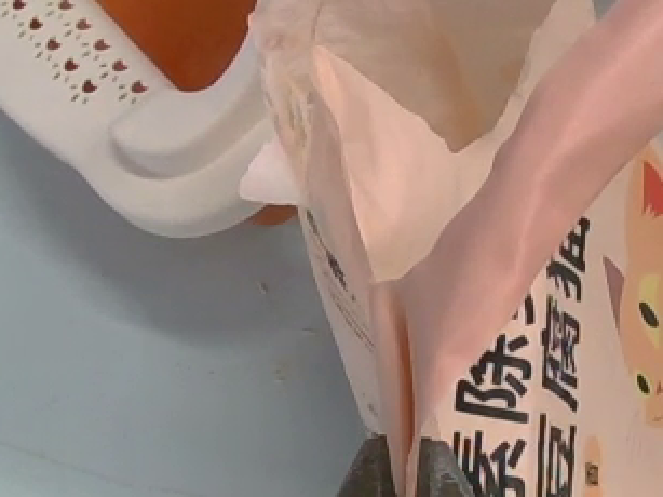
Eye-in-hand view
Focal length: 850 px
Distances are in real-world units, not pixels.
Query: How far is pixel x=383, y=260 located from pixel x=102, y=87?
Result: 268 millimetres
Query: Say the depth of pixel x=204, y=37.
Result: 511 millimetres
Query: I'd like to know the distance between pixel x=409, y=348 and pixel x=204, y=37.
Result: 416 millimetres
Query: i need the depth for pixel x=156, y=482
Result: 441 millimetres
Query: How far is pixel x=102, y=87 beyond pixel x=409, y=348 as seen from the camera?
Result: 263 millimetres
